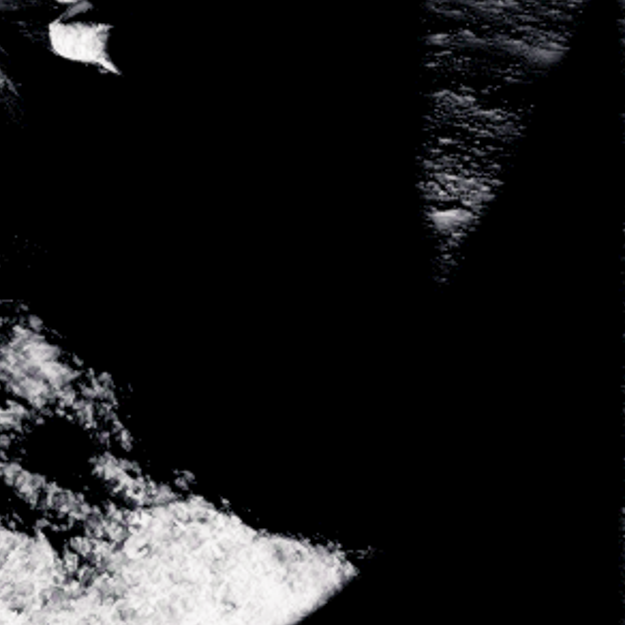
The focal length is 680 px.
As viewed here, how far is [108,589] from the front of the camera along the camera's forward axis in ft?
7.70

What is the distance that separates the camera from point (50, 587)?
220cm

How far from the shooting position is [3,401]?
2.12 meters

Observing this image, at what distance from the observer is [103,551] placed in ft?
7.69

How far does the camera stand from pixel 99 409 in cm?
240

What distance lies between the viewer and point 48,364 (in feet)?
7.37

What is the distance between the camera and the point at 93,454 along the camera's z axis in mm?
2368
